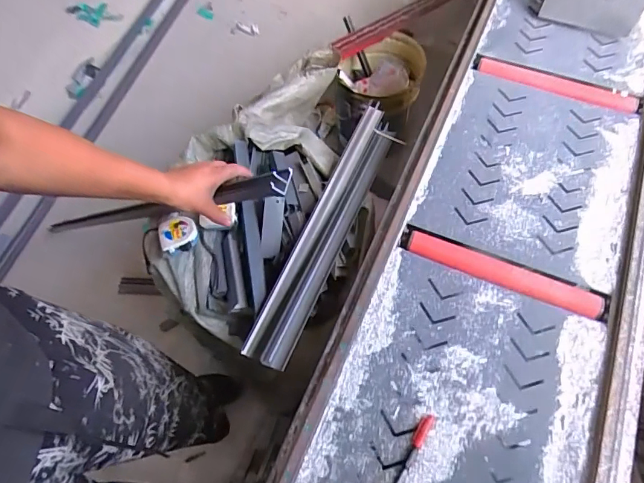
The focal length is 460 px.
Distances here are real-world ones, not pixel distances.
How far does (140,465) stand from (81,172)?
99.9 centimetres

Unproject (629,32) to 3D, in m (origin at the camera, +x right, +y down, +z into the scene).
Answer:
(0.630, -0.427, 0.945)

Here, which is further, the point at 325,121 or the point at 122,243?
the point at 325,121

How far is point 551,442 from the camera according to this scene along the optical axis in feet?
2.017

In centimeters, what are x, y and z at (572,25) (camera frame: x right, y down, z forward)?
(52.6, -45.5, 97.0)

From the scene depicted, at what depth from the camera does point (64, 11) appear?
2149mm

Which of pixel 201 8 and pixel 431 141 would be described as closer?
pixel 431 141

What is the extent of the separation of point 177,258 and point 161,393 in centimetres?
23.1

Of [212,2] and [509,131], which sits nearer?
[509,131]

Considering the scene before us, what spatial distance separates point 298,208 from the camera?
34.33 inches

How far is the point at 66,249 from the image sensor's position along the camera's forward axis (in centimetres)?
153.2

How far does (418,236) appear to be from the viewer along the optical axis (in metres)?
0.767

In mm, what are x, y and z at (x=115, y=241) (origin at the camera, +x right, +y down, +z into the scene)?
(-672, -1, 1501)

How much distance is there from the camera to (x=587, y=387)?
64.0 centimetres

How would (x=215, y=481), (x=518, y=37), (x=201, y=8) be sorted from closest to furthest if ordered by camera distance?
(x=518, y=37) < (x=215, y=481) < (x=201, y=8)

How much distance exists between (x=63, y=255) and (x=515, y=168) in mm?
1401

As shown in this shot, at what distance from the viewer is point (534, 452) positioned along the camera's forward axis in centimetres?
61.2

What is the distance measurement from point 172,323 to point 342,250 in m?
0.817

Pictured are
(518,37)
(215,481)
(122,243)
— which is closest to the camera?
(518,37)

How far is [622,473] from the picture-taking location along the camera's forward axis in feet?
1.962

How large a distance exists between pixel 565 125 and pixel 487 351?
480 mm

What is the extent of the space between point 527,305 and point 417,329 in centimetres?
17.6

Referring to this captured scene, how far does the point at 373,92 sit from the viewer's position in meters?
1.468
